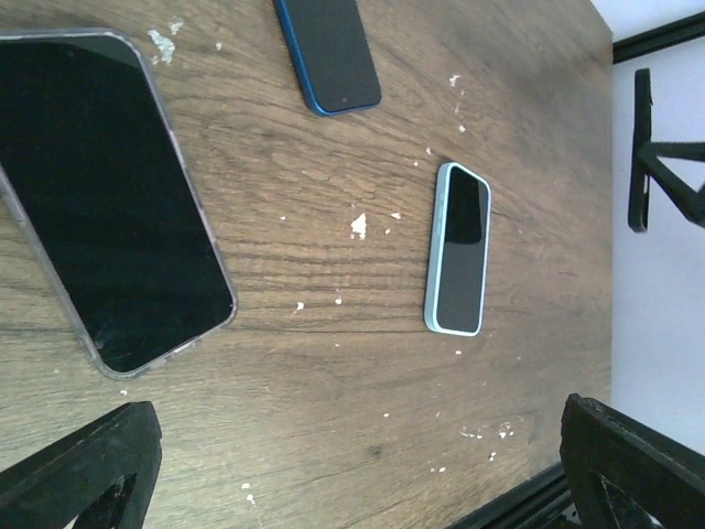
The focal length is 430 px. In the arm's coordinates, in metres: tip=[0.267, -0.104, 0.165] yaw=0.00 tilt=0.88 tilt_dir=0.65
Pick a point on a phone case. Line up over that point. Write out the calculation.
Phone case: at (11, 198)
Going straight down, the gripper lands at: (142, 356)
Gap right in the picture ≈ -0.051 m
Gap up in the picture ≈ 0.067 m
Picture right, in the arm's axes = (cos(yaw), sin(yaw)) = (cos(0.00), sin(0.00)) = (1.000, 0.000)
Picture up, in the arm's axes = (-sin(yaw), cos(yaw)) = (0.000, 1.000)
Move = gap right · picture right + gap up · picture up = -0.051 · (1.000, 0.000) + 0.067 · (0.000, 1.000) = (-0.051, 0.067) m
New position = tip + move = (0.267, -0.104) + (-0.051, 0.067) = (0.216, -0.037) m
Length of the move = √((-0.051)² + 0.067²) = 0.084 m
Lined up before moving (within 0.02 m)? 0.084 ≥ 0.02, so no
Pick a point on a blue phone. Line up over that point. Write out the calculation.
Blue phone: at (324, 32)
Going straight down, the gripper lands at: (142, 356)
Gap right in the picture ≈ 0.109 m
Gap up in the picture ≈ 0.202 m
Picture right, in the arm's axes = (cos(yaw), sin(yaw)) = (cos(0.00), sin(0.00)) = (1.000, 0.000)
Picture up, in the arm's axes = (-sin(yaw), cos(yaw)) = (0.000, 1.000)
Move = gap right · picture right + gap up · picture up = 0.109 · (1.000, 0.000) + 0.202 · (0.000, 1.000) = (0.109, 0.202) m
New position = tip + move = (0.267, -0.104) + (0.109, 0.202) = (0.376, 0.098) m
Length of the move = √(0.109² + 0.202²) = 0.230 m
Lined up before moving (within 0.02 m)? 0.230 ≥ 0.02, so no
